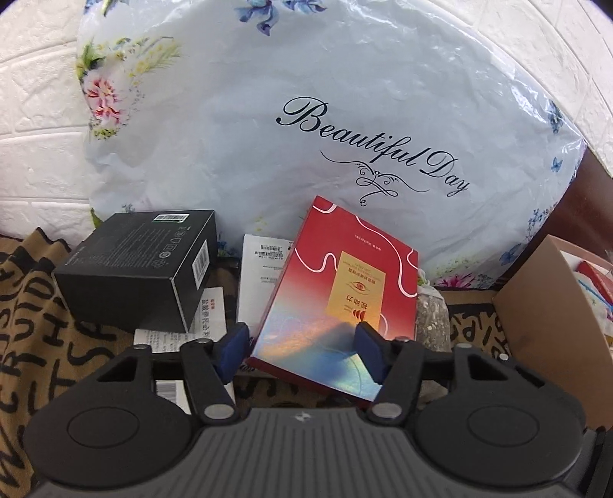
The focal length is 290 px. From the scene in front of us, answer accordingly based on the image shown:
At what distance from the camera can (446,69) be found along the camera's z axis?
14.8cm

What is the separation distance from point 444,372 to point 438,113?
178 mm

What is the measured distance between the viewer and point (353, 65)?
0.149 m

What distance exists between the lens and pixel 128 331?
17.9 centimetres

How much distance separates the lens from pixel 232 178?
206 mm

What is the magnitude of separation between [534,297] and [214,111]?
1.154ft

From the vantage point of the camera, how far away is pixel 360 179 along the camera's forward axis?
214 mm

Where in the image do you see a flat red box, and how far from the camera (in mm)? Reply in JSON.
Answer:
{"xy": [337, 295], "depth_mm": 166}

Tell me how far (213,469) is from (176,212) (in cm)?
21.3

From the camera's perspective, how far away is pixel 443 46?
5.31 inches

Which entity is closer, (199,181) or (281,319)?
(281,319)

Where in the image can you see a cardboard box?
(551, 329)

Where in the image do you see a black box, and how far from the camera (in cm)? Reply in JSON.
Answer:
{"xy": [141, 268], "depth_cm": 14.8}

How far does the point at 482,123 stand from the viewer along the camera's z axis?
0.577ft

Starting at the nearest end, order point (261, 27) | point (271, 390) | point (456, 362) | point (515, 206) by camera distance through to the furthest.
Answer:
point (456, 362) → point (261, 27) → point (271, 390) → point (515, 206)

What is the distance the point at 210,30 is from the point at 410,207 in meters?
0.206

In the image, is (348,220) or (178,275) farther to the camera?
(348,220)

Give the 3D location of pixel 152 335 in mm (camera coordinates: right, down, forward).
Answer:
(-99, 50, 166)

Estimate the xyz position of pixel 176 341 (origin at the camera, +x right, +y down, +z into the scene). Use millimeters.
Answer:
(-80, 52, 166)

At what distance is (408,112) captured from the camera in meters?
0.173
